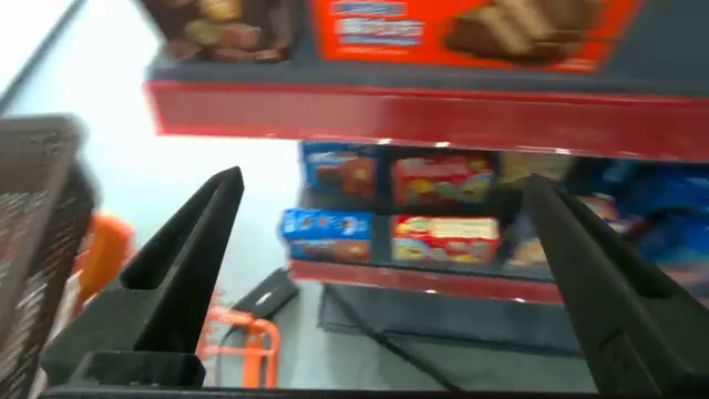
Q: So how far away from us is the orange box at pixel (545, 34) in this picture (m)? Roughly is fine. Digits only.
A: 0.21
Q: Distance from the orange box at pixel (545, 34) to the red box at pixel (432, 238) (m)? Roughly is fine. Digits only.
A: 0.36
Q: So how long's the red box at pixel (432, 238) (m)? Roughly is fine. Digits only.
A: 0.15
